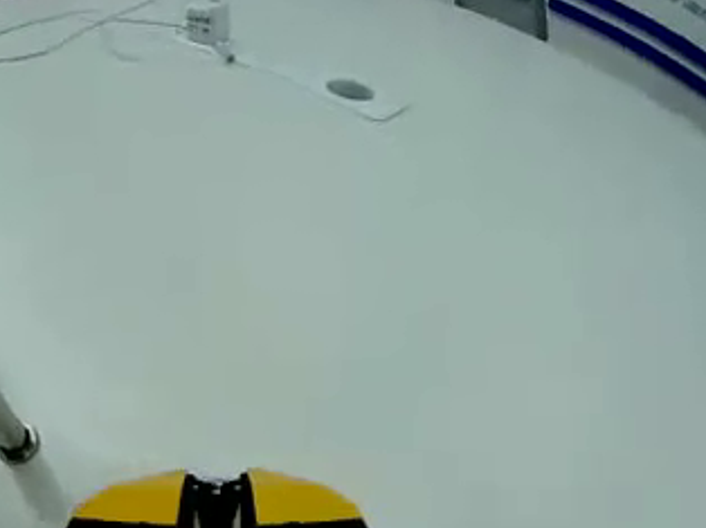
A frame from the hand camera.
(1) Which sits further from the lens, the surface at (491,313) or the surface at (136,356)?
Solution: the surface at (491,313)
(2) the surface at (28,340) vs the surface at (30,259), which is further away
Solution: the surface at (30,259)
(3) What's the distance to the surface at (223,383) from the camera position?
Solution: about 17.0cm
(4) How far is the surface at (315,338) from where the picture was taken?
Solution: about 19.5cm
